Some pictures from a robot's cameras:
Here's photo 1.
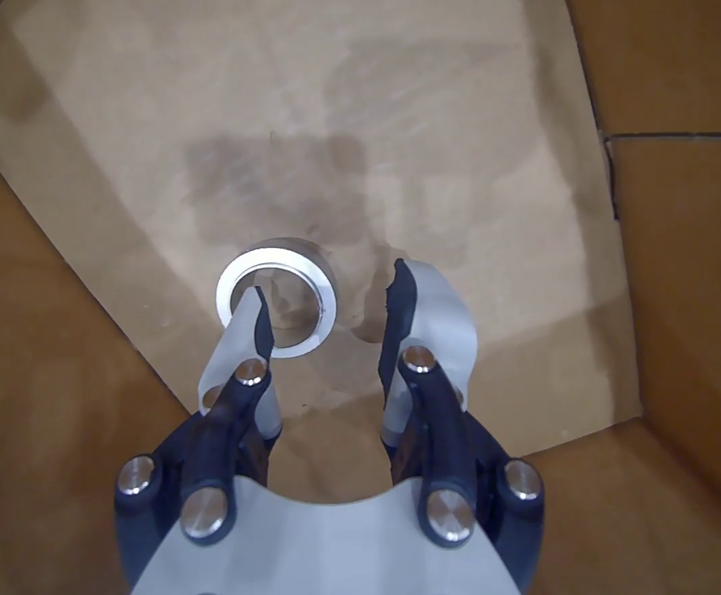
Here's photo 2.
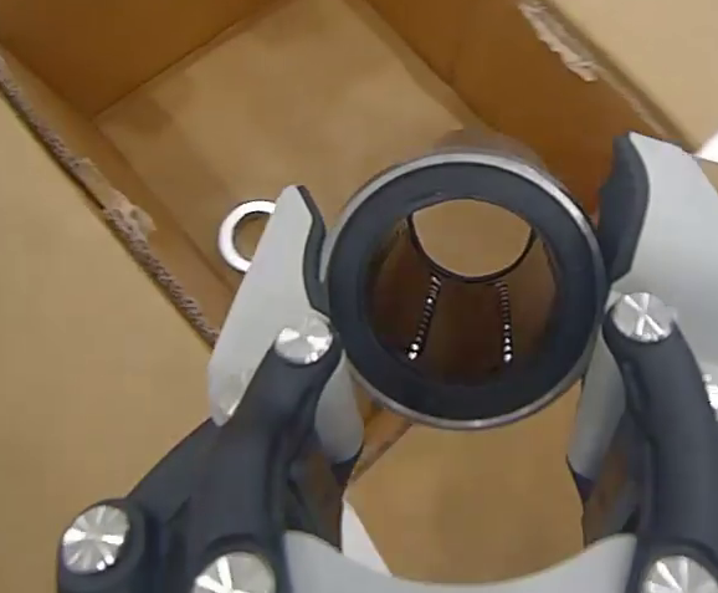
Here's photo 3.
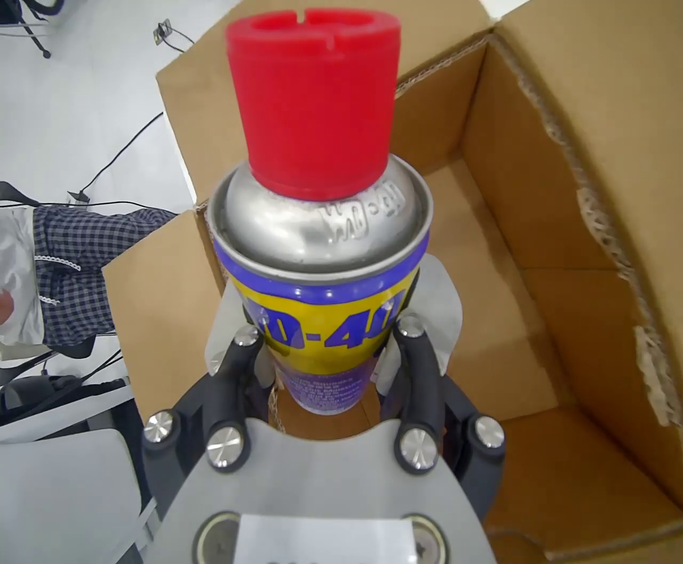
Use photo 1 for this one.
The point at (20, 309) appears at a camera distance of 4.2 in.
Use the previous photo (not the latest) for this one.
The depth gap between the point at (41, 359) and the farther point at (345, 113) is 6.9 in.
